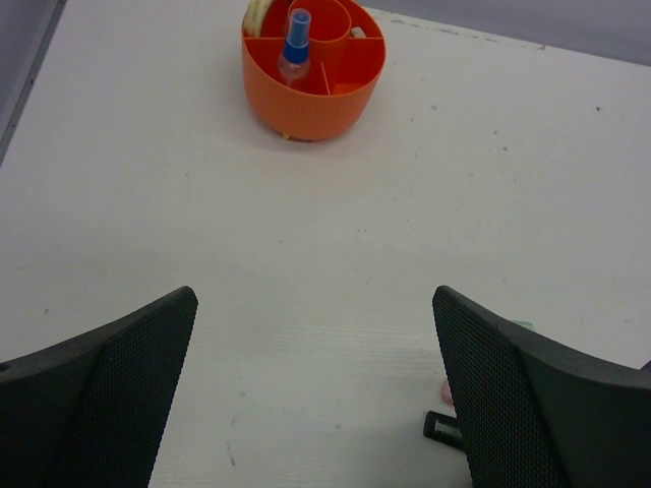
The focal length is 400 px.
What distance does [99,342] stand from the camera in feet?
0.299

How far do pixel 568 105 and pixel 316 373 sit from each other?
20.48 inches

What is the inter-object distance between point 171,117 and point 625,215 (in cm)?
58.1

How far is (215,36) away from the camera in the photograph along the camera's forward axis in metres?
0.494

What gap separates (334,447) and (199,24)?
512 millimetres

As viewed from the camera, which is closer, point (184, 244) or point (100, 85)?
point (184, 244)

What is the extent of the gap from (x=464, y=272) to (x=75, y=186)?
420mm

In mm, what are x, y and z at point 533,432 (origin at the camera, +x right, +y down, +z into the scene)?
(44, 40, 86)

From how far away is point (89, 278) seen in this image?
14.53 inches

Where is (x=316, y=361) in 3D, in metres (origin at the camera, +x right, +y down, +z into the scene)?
(-0.015, 0.110, 0.381)

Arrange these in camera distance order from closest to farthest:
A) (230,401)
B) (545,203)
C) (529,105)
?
(230,401), (545,203), (529,105)

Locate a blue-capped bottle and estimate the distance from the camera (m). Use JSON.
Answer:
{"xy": [297, 42], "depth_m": 0.334}

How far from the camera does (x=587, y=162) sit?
1.762ft

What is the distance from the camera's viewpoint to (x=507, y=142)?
52.2 centimetres

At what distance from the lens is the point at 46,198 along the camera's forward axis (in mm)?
387

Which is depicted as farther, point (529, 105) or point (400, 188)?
point (529, 105)

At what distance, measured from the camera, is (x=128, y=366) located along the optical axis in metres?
0.100

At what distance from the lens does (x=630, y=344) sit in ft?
1.481
